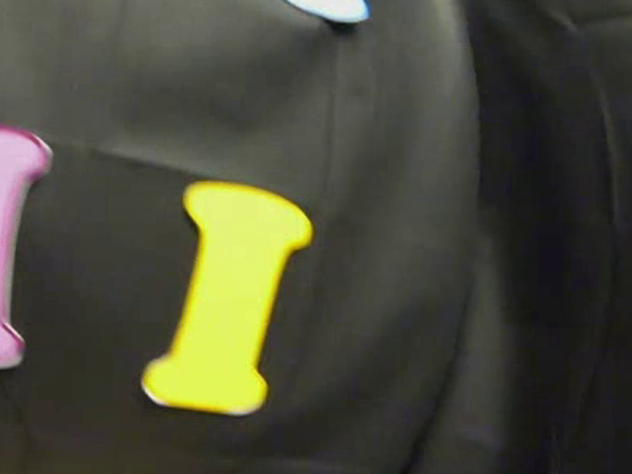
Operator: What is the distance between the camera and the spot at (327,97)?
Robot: 72.6 centimetres.
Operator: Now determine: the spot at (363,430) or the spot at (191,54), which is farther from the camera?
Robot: The spot at (363,430).
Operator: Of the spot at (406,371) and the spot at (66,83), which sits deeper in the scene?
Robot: The spot at (406,371).
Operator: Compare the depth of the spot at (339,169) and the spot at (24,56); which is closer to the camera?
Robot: The spot at (24,56).
